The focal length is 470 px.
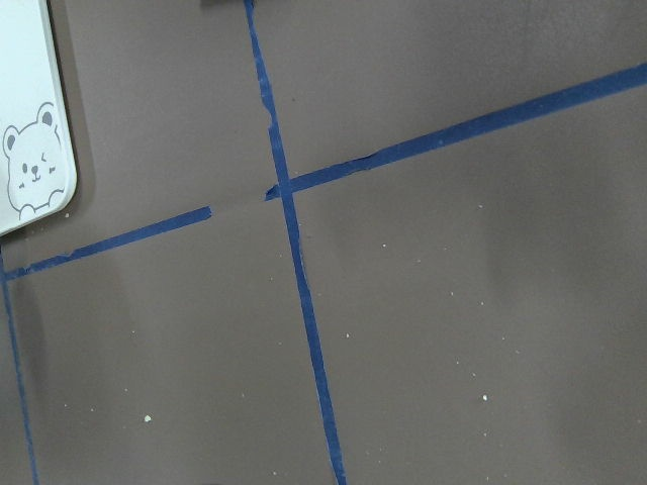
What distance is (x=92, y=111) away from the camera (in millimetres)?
434

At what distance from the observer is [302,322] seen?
12.97 inches

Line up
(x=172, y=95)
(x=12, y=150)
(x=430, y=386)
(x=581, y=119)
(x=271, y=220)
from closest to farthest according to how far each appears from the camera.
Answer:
(x=581, y=119)
(x=430, y=386)
(x=271, y=220)
(x=172, y=95)
(x=12, y=150)

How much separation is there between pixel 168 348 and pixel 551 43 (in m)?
0.354

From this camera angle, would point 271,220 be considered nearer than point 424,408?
No

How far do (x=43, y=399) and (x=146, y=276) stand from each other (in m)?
0.219

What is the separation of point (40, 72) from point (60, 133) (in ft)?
0.237

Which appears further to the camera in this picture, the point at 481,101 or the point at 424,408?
the point at 424,408

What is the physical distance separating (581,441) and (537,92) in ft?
0.611

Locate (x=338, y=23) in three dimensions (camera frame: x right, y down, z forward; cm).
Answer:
(0.9, -14.2, 30.5)

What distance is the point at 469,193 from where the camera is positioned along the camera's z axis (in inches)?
10.57

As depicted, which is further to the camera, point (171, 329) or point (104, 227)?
point (104, 227)

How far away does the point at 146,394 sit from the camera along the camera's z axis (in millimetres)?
415

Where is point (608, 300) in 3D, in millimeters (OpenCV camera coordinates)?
(144, 30, 237)

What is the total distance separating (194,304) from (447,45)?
10.48 inches

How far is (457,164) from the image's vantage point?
0.271m

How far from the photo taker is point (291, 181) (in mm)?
328

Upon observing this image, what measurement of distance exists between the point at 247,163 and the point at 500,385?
226 millimetres

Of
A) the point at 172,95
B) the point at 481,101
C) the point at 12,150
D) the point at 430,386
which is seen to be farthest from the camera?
the point at 12,150

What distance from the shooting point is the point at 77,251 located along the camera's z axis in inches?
17.95

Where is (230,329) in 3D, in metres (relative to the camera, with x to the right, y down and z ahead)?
(-0.073, 0.069, 0.363)

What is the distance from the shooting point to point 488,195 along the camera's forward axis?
0.263 meters

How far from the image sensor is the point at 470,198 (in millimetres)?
268
